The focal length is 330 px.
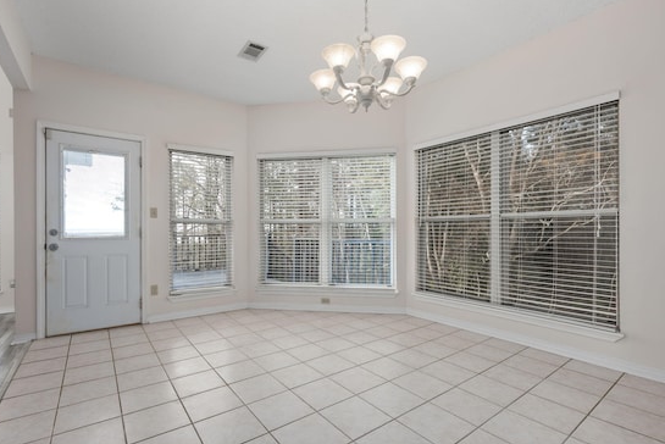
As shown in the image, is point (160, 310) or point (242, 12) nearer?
point (242, 12)

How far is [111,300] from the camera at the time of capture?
11.4 ft

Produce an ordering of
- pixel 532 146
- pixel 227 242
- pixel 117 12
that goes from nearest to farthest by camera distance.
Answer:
pixel 117 12
pixel 532 146
pixel 227 242

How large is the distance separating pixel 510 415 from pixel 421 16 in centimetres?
294

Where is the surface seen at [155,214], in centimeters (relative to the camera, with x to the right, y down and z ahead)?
(-209, -9, 379)

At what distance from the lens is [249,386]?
7.31 ft

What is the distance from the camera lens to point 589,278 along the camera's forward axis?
2.85 meters

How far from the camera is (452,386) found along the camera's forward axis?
2.31m

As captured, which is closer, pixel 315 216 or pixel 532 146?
pixel 532 146

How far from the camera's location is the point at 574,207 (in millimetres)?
2923

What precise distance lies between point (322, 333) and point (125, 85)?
11.5 ft

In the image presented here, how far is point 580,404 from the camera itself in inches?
83.6

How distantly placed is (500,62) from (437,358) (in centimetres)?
287

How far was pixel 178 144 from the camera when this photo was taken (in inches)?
156

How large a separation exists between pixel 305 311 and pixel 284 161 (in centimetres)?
202

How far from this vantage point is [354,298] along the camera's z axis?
4.27 m

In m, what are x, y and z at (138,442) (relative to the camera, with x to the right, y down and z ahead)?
(-1.00, 1.14, 1.60)

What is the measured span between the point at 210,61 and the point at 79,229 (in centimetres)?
222

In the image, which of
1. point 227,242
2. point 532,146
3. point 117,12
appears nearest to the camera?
point 117,12

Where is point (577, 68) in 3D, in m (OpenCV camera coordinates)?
(2.02, -1.26, 2.93)

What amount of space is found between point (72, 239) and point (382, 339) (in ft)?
10.9

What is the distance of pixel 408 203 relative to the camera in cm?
422

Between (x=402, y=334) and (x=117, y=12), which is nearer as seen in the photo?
(x=117, y=12)
